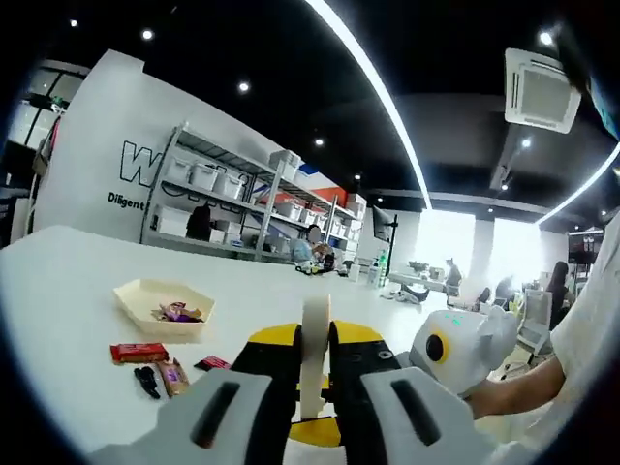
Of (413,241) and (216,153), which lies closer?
(216,153)

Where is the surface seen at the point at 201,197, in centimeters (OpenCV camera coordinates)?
(-146.9, -46.1, 235.5)

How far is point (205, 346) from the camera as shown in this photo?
0.830 ft

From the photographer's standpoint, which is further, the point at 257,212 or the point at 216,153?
the point at 257,212

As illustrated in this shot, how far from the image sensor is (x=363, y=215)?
16.877 feet

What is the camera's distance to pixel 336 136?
3.250 meters

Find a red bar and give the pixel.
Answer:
[139, 353]

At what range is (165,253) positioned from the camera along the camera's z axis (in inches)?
30.72

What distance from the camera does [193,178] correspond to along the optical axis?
1.850 meters

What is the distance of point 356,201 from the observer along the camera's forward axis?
193.94 inches

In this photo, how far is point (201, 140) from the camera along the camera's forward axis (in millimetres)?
1882

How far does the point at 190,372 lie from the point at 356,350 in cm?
23.9

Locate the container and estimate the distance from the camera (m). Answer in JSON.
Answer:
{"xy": [145, 293], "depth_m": 0.315}

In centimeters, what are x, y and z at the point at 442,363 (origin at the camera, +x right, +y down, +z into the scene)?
(8.7, 8.9, 9.7)

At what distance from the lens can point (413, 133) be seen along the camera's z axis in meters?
2.602

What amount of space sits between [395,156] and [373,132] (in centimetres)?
85.0

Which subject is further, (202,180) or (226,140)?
(226,140)

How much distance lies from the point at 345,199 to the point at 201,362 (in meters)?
5.037

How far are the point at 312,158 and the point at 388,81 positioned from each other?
2.380 m
